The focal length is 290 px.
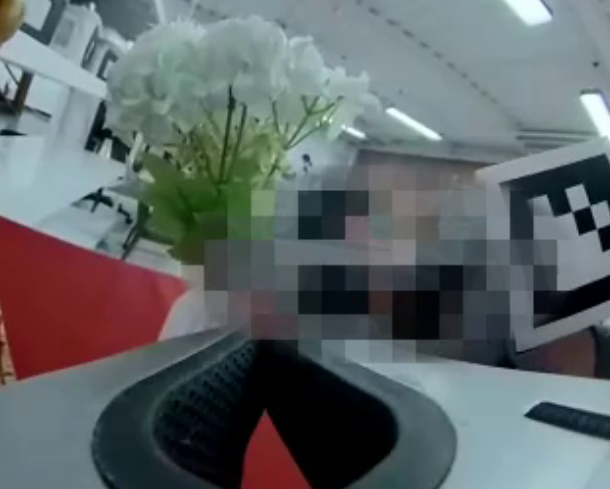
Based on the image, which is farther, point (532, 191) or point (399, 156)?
point (399, 156)

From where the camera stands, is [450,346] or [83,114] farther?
[83,114]

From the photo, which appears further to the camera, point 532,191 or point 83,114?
point 83,114

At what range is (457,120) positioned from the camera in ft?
13.183

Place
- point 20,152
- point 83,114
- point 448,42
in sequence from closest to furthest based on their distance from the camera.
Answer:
1. point 20,152
2. point 83,114
3. point 448,42

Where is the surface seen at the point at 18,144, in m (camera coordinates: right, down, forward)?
(-1.387, -0.422, 0.989)

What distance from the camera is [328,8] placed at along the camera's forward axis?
2390 mm

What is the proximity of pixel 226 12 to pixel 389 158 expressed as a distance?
3291 millimetres

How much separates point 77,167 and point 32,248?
1215 millimetres

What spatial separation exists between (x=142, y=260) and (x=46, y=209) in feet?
4.266

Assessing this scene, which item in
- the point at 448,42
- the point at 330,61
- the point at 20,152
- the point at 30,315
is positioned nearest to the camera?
the point at 30,315

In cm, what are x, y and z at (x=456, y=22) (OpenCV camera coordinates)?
(155.6, -202.8, 226.0)

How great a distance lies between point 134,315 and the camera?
304 millimetres

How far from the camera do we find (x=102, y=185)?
112.1cm

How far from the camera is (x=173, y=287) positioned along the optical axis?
1.319ft

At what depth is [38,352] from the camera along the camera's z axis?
18.7 cm

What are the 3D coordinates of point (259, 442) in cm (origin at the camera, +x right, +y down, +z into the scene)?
(-3.2, 16.6, 23.3)

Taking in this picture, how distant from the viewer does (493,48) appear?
94.85 inches

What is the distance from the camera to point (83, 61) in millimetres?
651

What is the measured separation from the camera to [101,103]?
171.3 centimetres

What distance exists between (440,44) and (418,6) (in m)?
0.651

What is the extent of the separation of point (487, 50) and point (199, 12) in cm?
397.5

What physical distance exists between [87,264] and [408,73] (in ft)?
14.477
